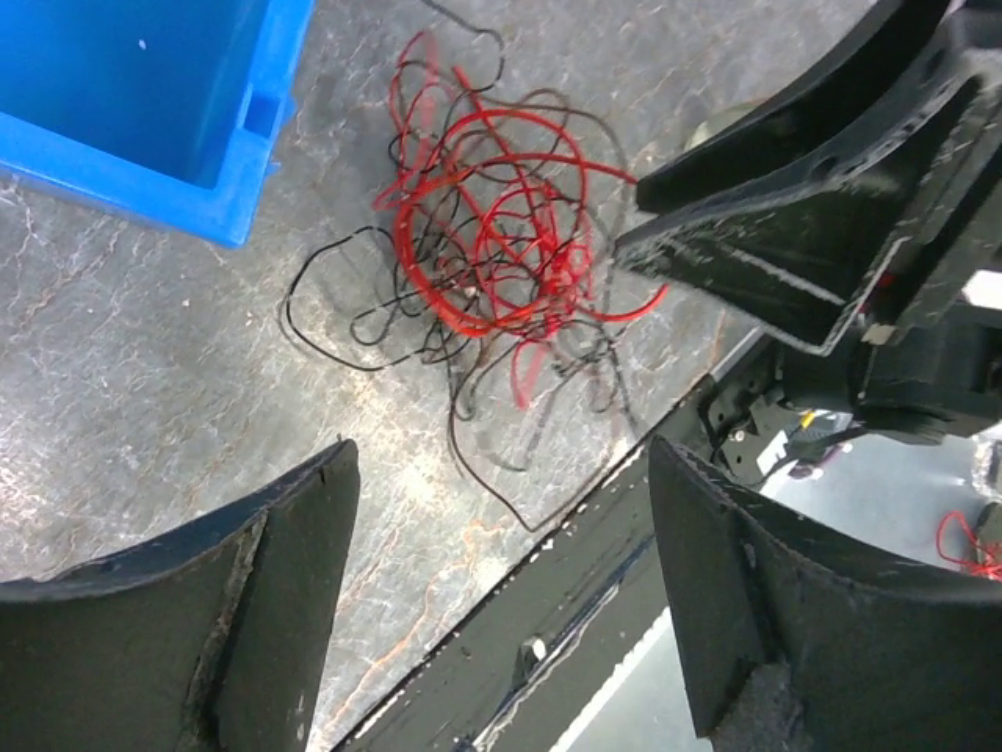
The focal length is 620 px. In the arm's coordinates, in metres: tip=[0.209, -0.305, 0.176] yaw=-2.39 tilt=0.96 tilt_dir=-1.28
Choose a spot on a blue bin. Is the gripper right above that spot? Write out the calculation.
Blue bin: at (144, 108)
Where the gripper would land: (316, 405)
Error right in the picture ≈ -0.067 m
Error up in the picture ≈ 0.122 m
Picture right, in the arm's axes = (cos(yaw), sin(yaw)) = (cos(-2.39), sin(-2.39)) = (-0.731, -0.683)
Picture up, in the arm's axes = (-sin(yaw), cos(yaw)) = (0.683, -0.731)
Move = error right * picture right + error up * picture up = -0.067 * (-0.731, -0.683) + 0.122 * (0.683, -0.731) = (0.132, -0.043) m
Goal = tip + move = (0.209, -0.305) + (0.132, -0.043) = (0.341, -0.348) m
Length of the move = sqrt(0.132^2 + (-0.043)^2) = 0.139 m
Lined up (within 0.02 m)? 0.139 >= 0.02, so no
